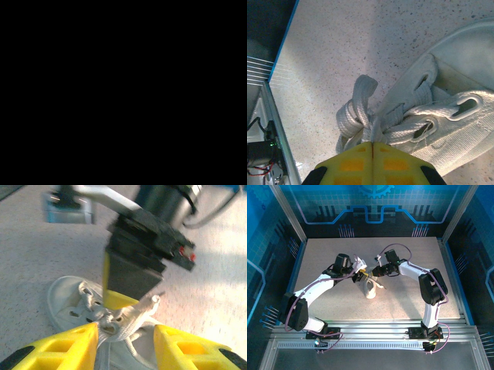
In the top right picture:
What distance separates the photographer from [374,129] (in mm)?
102

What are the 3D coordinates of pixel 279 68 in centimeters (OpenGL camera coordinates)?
(-31.4, 8.8, -51.5)

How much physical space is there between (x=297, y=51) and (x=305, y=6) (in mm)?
135

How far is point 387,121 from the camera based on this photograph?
11.6 centimetres

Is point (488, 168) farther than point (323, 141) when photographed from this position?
No

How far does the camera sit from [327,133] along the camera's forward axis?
0.287 metres

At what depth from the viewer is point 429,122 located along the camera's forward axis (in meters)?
0.107

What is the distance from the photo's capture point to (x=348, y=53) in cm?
27.5

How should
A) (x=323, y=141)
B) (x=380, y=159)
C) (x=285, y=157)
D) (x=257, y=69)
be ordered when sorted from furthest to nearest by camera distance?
(x=257, y=69)
(x=285, y=157)
(x=323, y=141)
(x=380, y=159)

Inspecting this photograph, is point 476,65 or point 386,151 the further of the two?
point 476,65

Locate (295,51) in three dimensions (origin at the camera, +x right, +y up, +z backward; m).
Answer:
(-0.220, 0.124, -0.439)

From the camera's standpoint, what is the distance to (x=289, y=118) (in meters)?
0.406

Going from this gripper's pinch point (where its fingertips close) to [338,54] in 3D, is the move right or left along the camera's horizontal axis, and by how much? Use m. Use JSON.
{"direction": "left", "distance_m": 0.066}

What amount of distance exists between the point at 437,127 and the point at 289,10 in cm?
62.3

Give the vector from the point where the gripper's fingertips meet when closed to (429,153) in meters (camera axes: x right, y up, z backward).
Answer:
(0.041, -0.008, -0.015)

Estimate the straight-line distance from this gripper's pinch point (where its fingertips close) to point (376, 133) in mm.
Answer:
11

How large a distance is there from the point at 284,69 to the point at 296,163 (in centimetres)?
29.4

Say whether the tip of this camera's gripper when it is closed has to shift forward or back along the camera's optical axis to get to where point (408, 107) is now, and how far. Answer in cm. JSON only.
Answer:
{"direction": "forward", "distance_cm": 2.1}

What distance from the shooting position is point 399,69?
7.88 inches

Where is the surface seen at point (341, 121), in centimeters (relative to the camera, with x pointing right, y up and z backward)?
(-2.3, -2.1, -11.6)

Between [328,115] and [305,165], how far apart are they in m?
0.130

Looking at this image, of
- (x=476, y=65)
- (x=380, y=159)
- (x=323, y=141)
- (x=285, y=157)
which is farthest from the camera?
(x=285, y=157)

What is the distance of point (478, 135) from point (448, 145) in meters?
0.020

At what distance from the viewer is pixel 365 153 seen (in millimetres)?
76

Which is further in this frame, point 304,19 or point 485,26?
point 304,19

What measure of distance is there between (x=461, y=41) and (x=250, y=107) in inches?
31.44

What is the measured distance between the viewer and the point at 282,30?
548mm
